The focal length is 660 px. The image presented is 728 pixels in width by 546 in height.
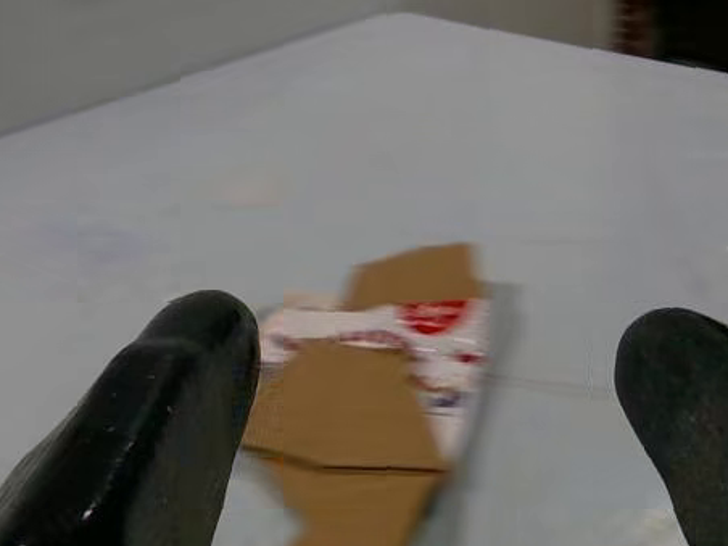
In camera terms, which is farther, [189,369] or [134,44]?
[134,44]

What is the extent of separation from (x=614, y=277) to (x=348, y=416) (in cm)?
15.3

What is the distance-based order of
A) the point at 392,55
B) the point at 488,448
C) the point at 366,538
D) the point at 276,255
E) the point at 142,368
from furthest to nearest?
the point at 392,55 → the point at 276,255 → the point at 488,448 → the point at 366,538 → the point at 142,368

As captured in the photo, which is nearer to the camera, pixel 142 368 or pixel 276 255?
pixel 142 368

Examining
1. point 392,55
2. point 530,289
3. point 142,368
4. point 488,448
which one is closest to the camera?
point 142,368

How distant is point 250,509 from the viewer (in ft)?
0.781

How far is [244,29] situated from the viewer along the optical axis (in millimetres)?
862

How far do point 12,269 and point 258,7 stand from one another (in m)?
0.543

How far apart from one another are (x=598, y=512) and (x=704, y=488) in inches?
5.81

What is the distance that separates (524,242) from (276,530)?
0.204 metres

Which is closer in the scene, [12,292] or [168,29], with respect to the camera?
[12,292]

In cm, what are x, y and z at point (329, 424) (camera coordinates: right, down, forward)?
(-1.4, 5.9, 25.3)

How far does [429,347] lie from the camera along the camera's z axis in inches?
10.97

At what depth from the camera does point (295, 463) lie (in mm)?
244

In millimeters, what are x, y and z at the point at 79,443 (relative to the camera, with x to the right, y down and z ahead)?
(-27, 16, 64)

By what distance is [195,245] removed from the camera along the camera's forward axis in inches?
16.80

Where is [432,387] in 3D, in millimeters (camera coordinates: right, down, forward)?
(27, 46, 263)

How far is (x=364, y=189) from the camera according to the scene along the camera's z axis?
0.450m

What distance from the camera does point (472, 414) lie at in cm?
26.1

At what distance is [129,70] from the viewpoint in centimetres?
85.3

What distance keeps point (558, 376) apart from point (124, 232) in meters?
0.324

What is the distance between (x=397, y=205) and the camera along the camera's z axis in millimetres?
423

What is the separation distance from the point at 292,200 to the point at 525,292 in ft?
0.646
